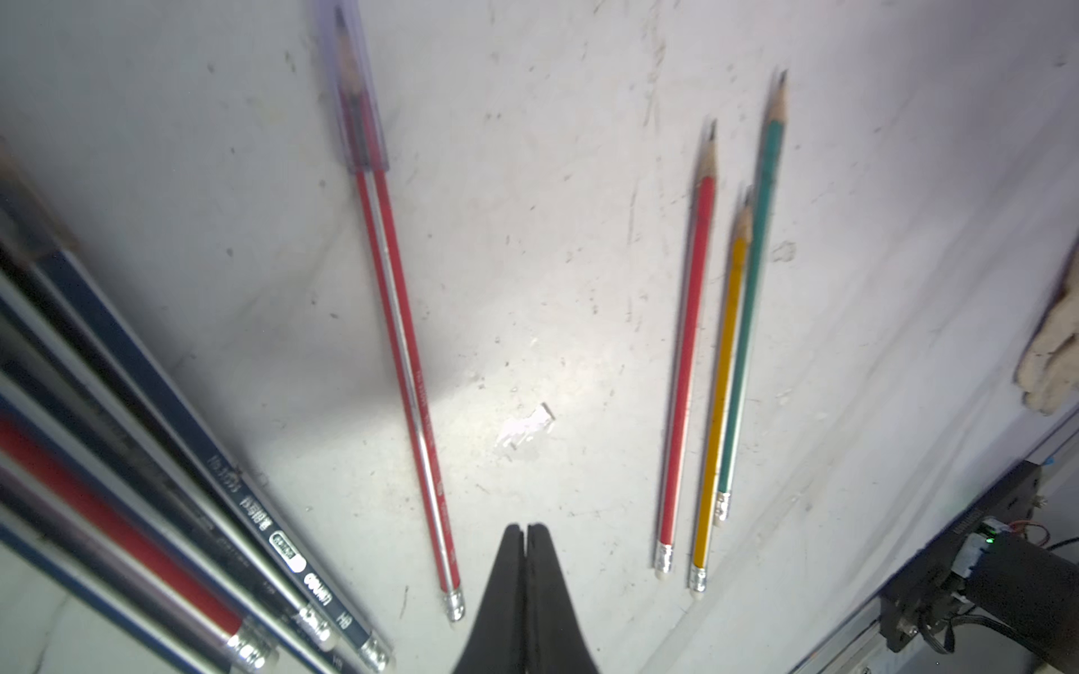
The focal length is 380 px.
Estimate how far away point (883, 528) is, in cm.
26.8
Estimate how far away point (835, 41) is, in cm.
15.3
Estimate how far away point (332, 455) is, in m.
0.119
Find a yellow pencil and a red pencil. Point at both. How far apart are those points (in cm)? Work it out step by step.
Yellow pencil: at (743, 223), depth ≈ 15.3 cm
Red pencil: at (706, 172), depth ≈ 14.2 cm
Gap across the image ≈ 2.5 cm
Depth gap = 15.3 - 14.2 = 1.1 cm
Total distance = sqrt(gap across the image^2 + depth gap^2) = sqrt(2.5^2 + 1.1^2) = 2.7 cm
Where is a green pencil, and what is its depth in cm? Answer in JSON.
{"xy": [777, 108], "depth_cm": 14.7}
